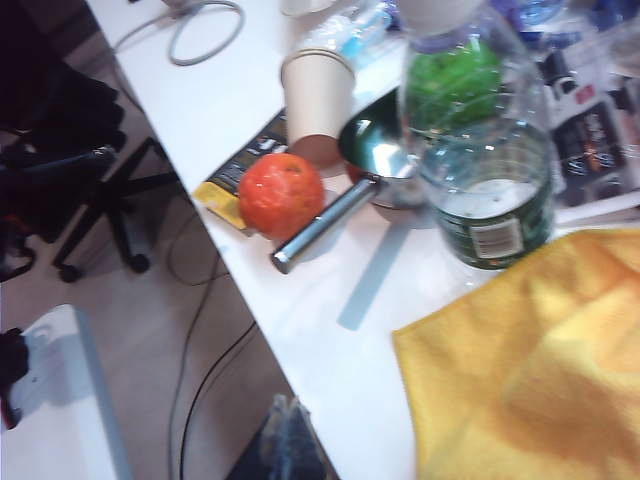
The approach depth from the fingertips to the scoop located at (372, 161) is about 308 mm.
With respect to the gripper tips, the lateral displacement of the scoop located at (372, 161) is 43 mm right.
